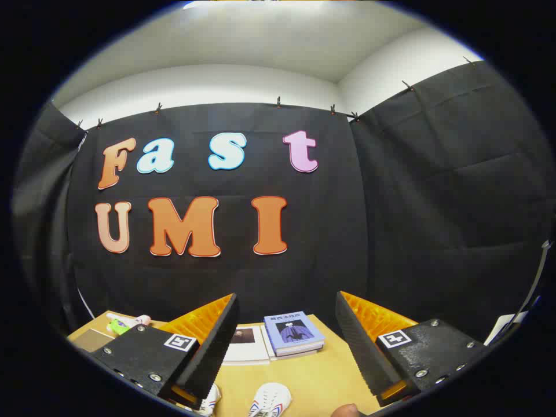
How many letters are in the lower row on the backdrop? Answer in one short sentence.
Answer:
There are three letters in the lower row.
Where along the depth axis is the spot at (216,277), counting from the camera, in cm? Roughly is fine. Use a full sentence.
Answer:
The spot at (216,277) appears at a camera distance of 77 centimetres.
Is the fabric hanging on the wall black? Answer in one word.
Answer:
Yes
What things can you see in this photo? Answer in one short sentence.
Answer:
I can see colourful letters on a black curtain, a table with books and white shoes, and two gripper jaws.
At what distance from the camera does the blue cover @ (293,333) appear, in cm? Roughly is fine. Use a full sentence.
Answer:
The z-distance from the camera to the blue cover @ (293,333) is 46 centimetres.
